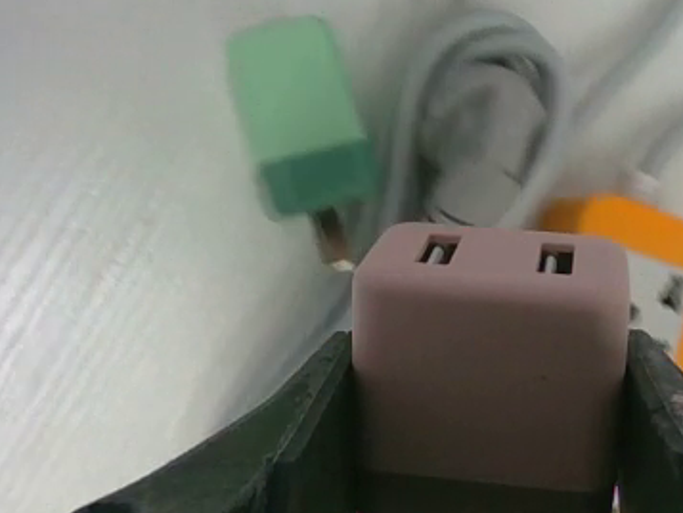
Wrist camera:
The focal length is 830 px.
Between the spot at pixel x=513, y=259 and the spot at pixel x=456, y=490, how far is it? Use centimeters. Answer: 3.6
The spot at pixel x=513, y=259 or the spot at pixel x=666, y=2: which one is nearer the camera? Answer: spot at pixel x=513, y=259
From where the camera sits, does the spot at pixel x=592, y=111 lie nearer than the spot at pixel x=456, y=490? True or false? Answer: False
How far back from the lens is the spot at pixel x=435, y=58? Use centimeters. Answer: 22.6
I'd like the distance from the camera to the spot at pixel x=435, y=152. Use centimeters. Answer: 22.0
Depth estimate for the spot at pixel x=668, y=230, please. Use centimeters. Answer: 22.5
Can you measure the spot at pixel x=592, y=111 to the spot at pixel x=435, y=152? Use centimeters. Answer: 6.1
